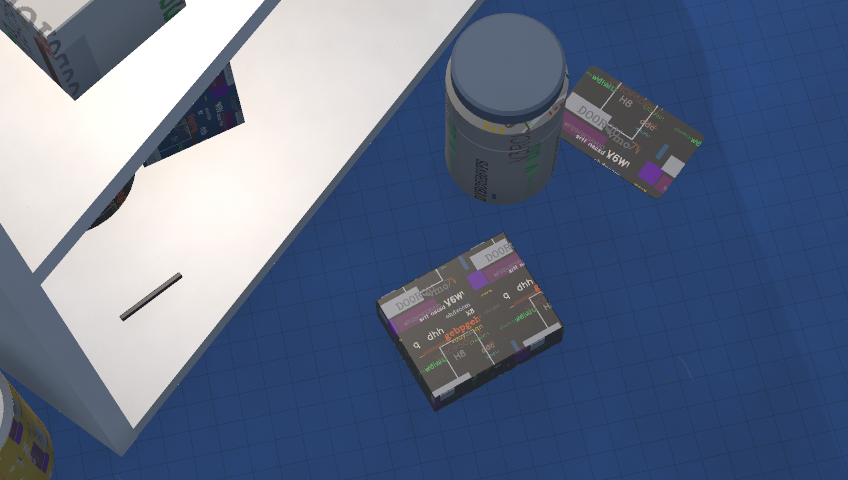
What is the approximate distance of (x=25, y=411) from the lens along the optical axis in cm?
93.1

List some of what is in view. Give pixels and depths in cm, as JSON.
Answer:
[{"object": "card", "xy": [627, 132], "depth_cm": 106.9}]

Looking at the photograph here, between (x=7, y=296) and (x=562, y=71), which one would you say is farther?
(x=562, y=71)

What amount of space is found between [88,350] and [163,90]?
0.276 m

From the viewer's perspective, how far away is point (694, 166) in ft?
3.479

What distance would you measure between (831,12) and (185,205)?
0.431 meters

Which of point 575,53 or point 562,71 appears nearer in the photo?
point 562,71

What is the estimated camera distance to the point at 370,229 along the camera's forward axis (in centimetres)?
104.7

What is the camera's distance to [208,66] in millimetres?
780

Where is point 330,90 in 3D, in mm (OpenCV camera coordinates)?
(-58, -93, 1065)

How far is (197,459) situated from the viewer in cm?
99.6

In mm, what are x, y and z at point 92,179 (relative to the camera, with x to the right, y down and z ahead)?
(-148, -27, 760)

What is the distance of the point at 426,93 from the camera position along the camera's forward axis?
108.1 cm

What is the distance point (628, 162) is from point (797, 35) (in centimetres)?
14.3

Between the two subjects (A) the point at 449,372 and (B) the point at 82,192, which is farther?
(A) the point at 449,372

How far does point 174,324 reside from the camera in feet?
3.314

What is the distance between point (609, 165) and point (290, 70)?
0.208m

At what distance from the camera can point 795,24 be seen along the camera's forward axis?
1.096m
